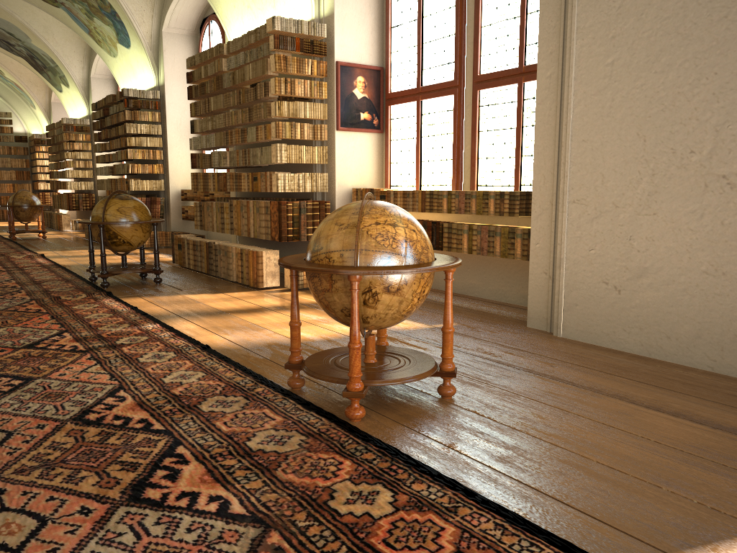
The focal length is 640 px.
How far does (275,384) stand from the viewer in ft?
15.6

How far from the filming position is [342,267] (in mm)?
3961

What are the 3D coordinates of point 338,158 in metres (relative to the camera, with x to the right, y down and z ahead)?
(-0.45, -1.98, 9.69)

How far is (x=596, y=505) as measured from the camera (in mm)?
2987

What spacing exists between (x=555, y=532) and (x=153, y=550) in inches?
66.3

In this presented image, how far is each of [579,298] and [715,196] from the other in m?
1.56

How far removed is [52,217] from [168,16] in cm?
1095

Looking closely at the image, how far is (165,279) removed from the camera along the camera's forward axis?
1046 cm

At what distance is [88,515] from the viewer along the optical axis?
9.36 ft

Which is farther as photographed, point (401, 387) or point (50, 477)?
point (401, 387)

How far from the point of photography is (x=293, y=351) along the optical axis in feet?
15.3

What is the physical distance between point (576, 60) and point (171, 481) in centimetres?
507

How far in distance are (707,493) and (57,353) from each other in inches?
200

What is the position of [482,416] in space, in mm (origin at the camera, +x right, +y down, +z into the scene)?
(743, 829, 4158)

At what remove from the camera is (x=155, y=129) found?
15.7 m

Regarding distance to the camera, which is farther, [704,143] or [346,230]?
[704,143]

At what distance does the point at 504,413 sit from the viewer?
13.9 feet

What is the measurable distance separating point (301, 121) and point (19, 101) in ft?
82.0

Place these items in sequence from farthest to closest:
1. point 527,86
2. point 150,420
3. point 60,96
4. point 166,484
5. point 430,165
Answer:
1. point 60,96
2. point 430,165
3. point 527,86
4. point 150,420
5. point 166,484

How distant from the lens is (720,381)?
193 inches

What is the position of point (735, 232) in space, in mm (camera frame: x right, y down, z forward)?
(2833, -440, 4921)

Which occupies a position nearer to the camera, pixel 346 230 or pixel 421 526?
pixel 421 526

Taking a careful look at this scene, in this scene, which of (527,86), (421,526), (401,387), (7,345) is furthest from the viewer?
(527,86)
